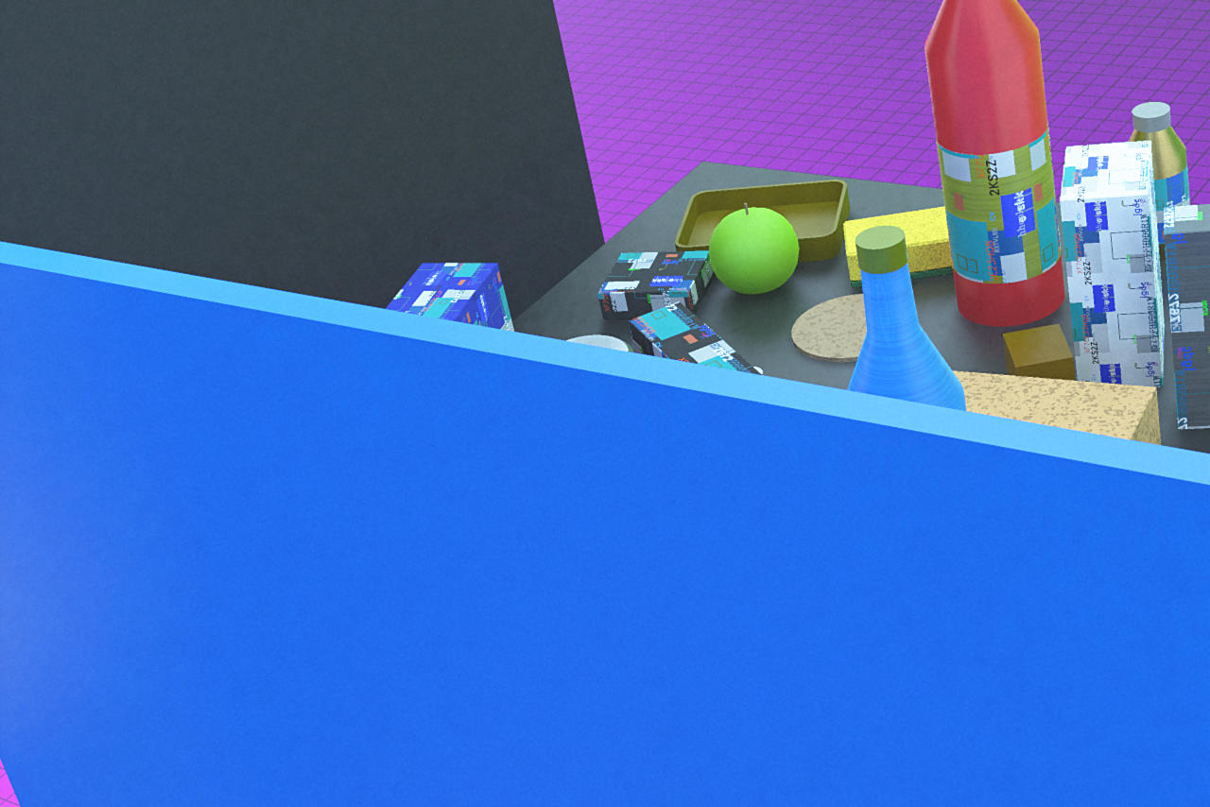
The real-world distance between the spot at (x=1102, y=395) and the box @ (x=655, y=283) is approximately 0.5 m.
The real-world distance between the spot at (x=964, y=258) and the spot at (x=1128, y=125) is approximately 2.3 m.
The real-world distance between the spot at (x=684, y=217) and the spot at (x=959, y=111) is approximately 0.4 m.
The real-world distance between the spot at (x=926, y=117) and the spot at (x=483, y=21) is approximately 2.2 m.
